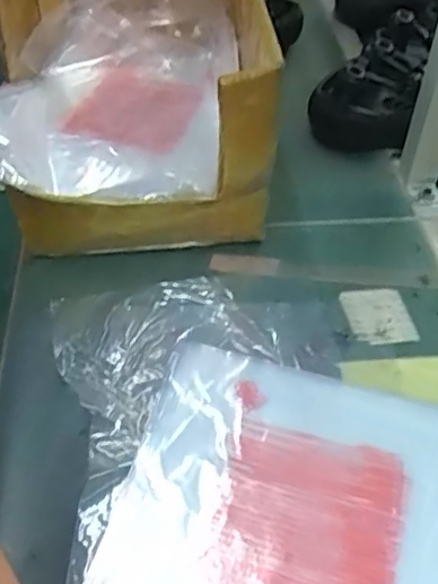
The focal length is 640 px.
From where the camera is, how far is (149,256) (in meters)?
0.769

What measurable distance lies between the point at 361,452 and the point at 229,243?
0.294 metres

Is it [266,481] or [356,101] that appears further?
[356,101]

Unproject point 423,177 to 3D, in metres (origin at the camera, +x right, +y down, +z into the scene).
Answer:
(0.273, -0.152, 0.863)

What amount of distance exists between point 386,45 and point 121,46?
37.1 centimetres

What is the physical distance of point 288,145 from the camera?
0.918 meters

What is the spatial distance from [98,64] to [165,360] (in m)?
0.493

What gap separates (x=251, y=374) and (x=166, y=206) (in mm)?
209

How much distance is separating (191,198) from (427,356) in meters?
0.304

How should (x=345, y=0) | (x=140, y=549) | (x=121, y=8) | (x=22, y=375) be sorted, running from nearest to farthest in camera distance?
(x=140, y=549) < (x=22, y=375) < (x=121, y=8) < (x=345, y=0)

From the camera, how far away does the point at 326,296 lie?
0.743 metres

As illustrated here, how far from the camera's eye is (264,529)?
1.817 ft

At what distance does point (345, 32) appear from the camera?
42.92 inches

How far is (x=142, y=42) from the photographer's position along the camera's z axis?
889 millimetres

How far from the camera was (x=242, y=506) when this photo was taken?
567 millimetres

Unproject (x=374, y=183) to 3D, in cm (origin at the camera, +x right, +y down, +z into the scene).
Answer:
(21.1, -14.8, 88.0)

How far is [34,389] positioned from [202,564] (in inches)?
9.18

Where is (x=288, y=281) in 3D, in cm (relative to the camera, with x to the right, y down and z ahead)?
(8.1, -1.2, 75.6)

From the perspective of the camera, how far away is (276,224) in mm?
809

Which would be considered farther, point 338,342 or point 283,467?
point 338,342

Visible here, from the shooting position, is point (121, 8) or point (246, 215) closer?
point (246, 215)

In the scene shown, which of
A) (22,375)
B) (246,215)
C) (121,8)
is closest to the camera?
(22,375)

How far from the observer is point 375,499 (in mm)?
575
